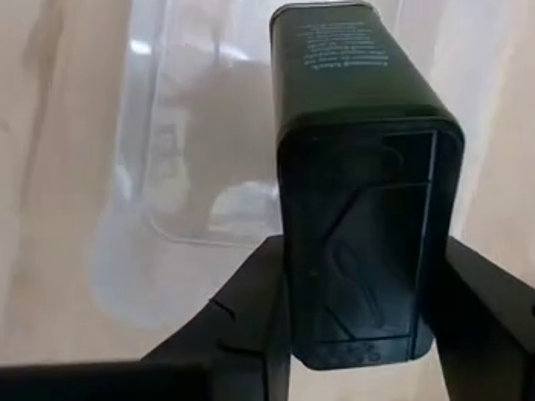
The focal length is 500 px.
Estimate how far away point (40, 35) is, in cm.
23.1
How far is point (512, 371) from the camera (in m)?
0.066
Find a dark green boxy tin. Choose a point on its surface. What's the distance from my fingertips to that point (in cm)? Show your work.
Where the fingertips would meet: at (357, 257), depth ~ 10.9 cm
Dark green boxy tin: at (370, 138), depth ~ 7.9 cm
Ahead = object depth - fingertip depth = 7.9 - 10.9 = -3.0 cm
Right of the fingertips ~ -0.1 cm
Down from the fingertips ~ -2.4 cm
Distance = sqrt(ahead**2 + right**2 + down**2) = sqrt((-3.0)**2 + (-0.1)**2 + (-2.4)**2) = 3.8 cm
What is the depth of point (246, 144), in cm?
26.0
